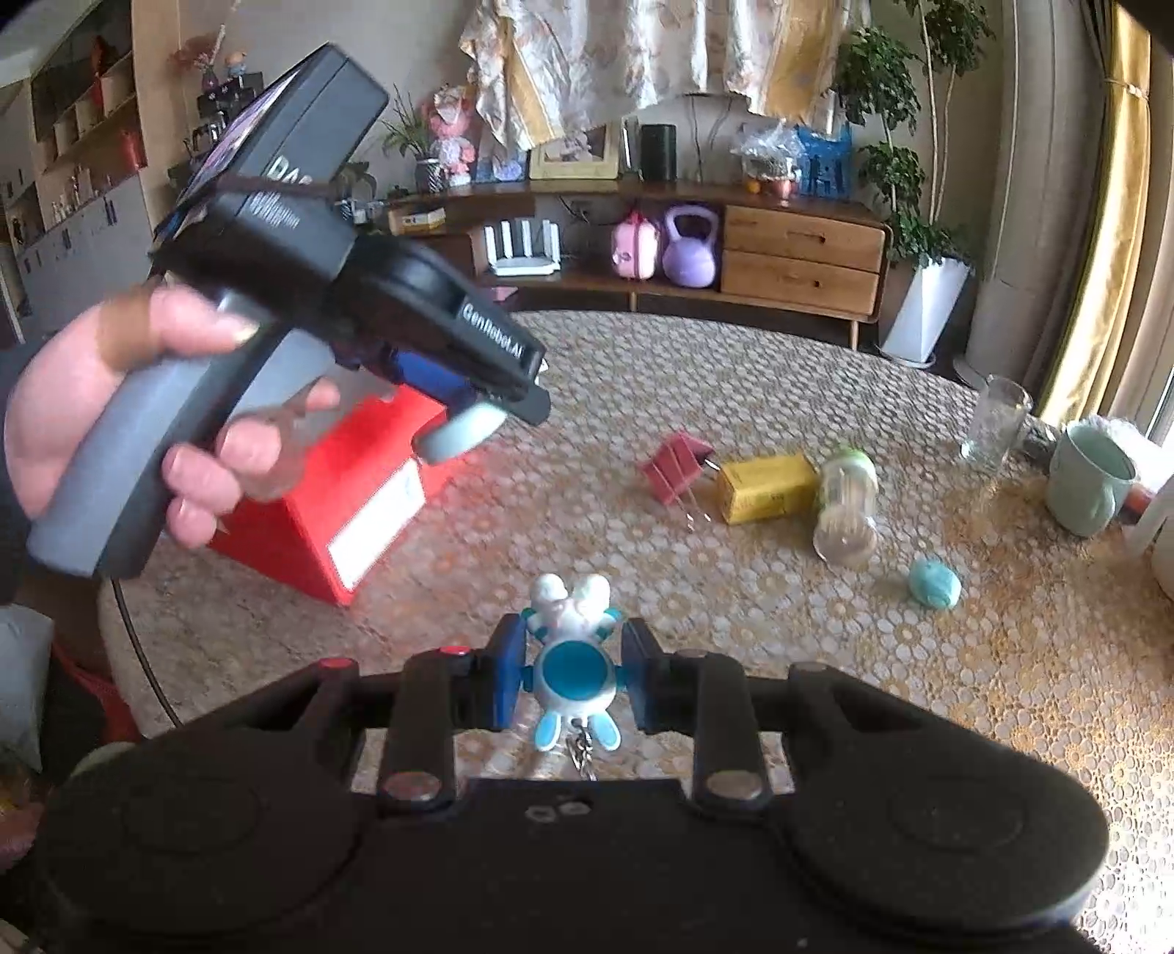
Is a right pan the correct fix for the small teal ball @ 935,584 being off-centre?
yes

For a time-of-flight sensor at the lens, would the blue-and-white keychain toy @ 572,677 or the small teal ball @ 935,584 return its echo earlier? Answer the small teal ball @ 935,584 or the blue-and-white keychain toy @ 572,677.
the blue-and-white keychain toy

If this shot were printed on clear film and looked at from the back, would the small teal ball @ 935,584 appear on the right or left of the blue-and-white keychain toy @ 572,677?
left

